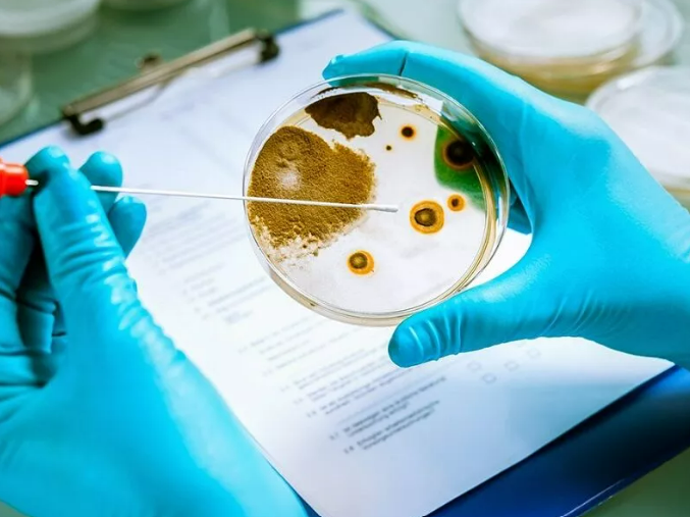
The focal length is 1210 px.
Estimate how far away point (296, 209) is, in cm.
41.6
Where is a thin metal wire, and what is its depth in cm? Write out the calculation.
Position in the image: (237, 198)
Edges: (27, 183), (396, 210)
Span in the image = √((396 − 27)² + (210 − 183)²) = 370 px
Physical span ≈ 12.8 cm
Distance = focal length × physical span ÷ span in the image = 1210 × 12.8 ÷ 370 = 41.9 cm
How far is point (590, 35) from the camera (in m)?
0.557
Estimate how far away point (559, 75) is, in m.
0.548
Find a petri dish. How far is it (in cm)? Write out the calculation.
Position in the image: (375, 169)
Edges: (245, 194), (508, 202)
Span in the image = √((508 − 245)² + (202 − 194)²) = 263 px
Physical span ≈ 9.4 cm
Distance = focal length × physical span ÷ span in the image = 1210 × 9.4 ÷ 263 = 43.2 cm
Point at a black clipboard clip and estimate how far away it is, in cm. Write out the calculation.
Position in the image: (165, 75)
Edges: (63, 118), (269, 33)
Span in the image = √((269 − 63)² + (118 − 33)²) = 223 px
Physical span ≈ 10.3 cm
Distance = focal length × physical span ÷ span in the image = 1210 × 10.3 ÷ 223 = 55.9 cm
